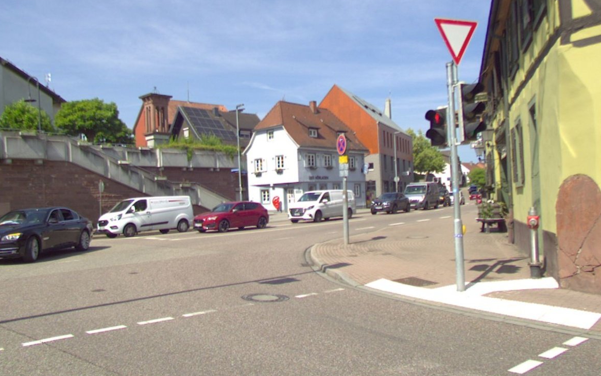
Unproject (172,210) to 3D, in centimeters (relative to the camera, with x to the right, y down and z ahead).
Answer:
(-687, 118, 2688)

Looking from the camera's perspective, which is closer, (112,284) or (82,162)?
(112,284)

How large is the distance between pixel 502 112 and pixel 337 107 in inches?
1784

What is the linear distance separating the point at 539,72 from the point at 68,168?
954 inches

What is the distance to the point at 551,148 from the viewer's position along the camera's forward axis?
9260 millimetres

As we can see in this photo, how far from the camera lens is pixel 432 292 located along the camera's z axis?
8.71 m

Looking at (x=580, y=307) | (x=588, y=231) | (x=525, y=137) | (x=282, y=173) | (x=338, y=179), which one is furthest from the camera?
(x=338, y=179)

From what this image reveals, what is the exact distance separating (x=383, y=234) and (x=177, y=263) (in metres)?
10.6

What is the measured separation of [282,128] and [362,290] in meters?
37.4

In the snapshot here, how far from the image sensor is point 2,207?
24069 millimetres

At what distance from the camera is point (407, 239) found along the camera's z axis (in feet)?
61.8

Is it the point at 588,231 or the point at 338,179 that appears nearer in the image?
the point at 588,231

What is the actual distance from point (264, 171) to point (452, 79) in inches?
1557

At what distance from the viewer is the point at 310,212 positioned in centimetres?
2986

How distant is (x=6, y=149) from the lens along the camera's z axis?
24.1 meters

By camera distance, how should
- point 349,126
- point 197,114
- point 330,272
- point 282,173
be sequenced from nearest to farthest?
point 330,272, point 282,173, point 197,114, point 349,126

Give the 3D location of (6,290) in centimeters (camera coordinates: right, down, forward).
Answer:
(-546, 184, 905)

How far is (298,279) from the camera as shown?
10540 mm

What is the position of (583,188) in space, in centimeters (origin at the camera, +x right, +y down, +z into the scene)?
(406, 1, 785)

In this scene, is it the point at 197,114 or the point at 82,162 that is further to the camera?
the point at 197,114

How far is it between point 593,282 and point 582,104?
2.48 m

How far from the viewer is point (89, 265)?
42.3ft

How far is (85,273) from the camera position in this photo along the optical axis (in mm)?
11391
